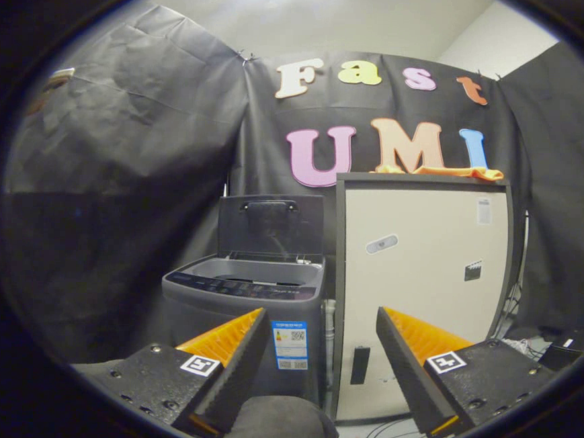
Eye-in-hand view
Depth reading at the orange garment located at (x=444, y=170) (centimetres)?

30.9 centimeters.

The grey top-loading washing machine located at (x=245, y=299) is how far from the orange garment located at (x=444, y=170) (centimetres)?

44.8 centimeters.

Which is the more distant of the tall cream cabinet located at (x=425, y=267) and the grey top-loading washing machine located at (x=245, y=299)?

The grey top-loading washing machine.

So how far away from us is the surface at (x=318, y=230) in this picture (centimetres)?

66.2 centimeters.

